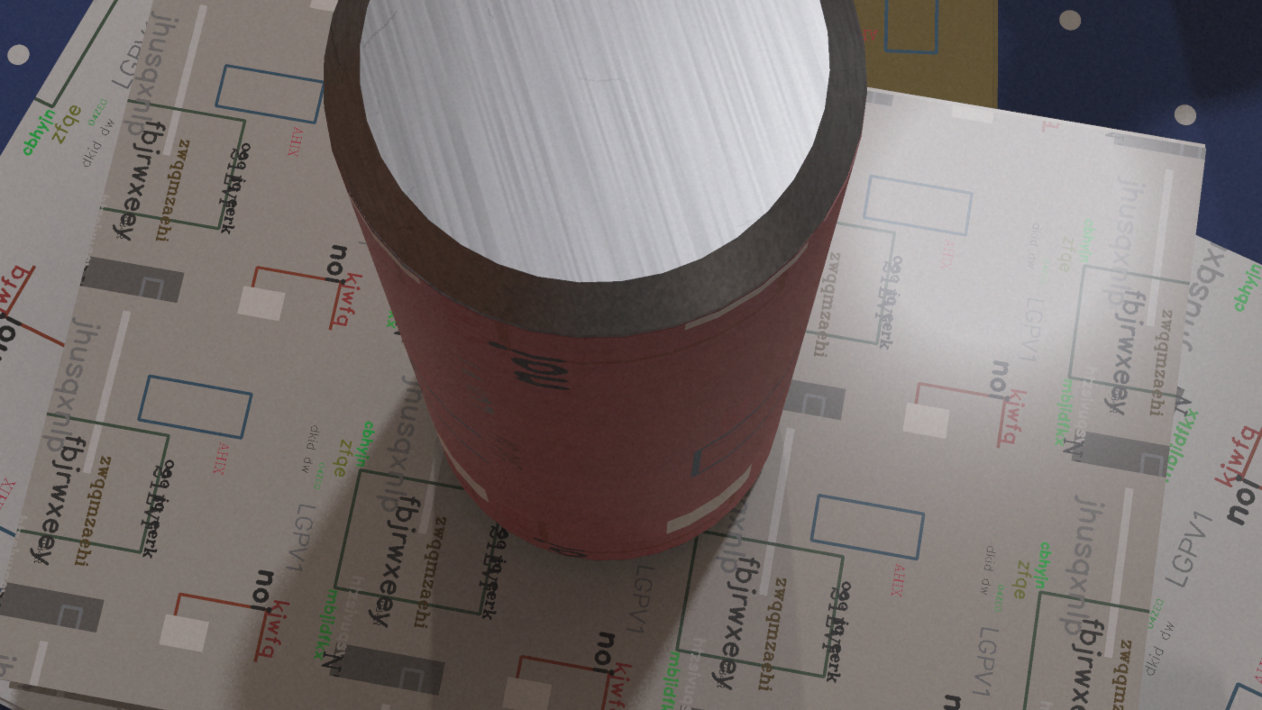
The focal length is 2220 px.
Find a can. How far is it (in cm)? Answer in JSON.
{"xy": [598, 239], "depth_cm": 20.7}
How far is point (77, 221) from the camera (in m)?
0.402
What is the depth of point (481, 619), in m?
0.332
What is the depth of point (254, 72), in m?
0.355
